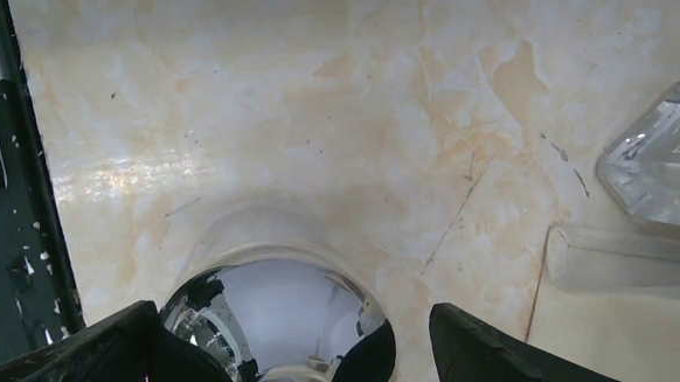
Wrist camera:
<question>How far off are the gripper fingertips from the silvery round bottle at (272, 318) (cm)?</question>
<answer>about 3.0cm</answer>
